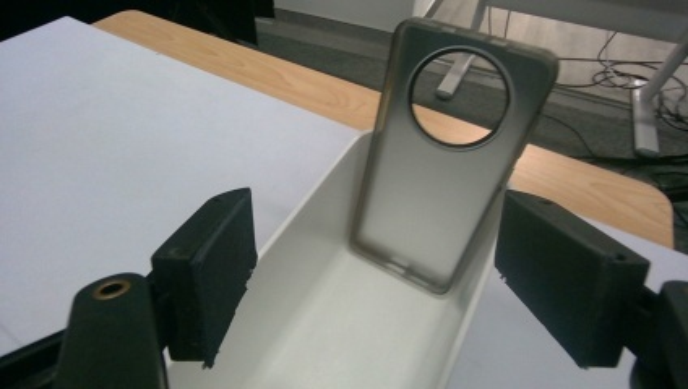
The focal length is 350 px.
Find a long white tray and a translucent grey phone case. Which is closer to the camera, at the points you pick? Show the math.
Long white tray: at (325, 324), depth ≈ 23.6 cm
Translucent grey phone case: at (442, 187), depth ≈ 21.2 cm
Comparison: 21.2 < 23.6
Closer: translucent grey phone case
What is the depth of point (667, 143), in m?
1.31
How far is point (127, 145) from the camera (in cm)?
35.1
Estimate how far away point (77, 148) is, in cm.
34.8
